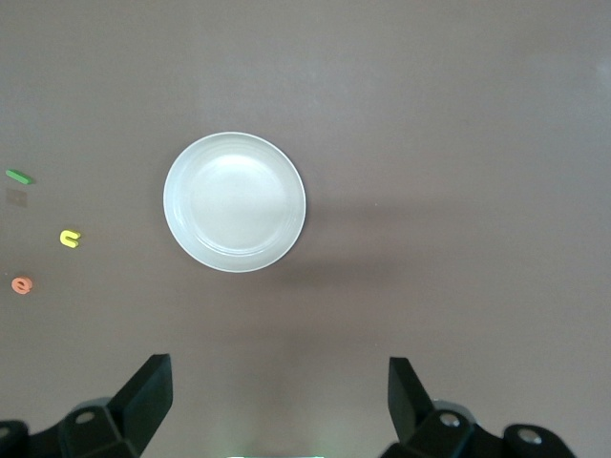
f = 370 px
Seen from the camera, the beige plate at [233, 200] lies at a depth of 54 cm.
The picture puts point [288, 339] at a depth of 59 cm.
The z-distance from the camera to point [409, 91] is 50 cm.
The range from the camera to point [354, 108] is 51 cm.
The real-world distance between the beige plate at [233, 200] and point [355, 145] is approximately 19 cm.
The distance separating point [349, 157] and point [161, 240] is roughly 30 cm.
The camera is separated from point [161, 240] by 55 cm.
